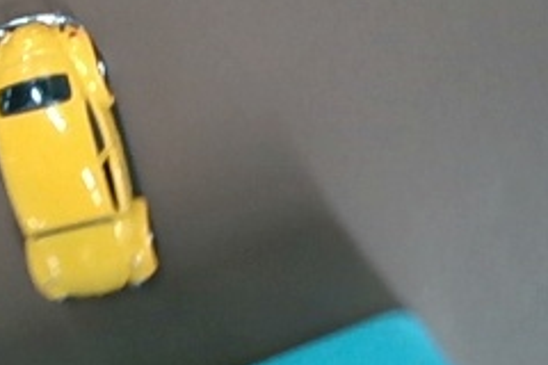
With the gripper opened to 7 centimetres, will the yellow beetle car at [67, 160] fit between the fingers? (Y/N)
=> Y
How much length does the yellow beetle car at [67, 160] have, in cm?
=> 11.0
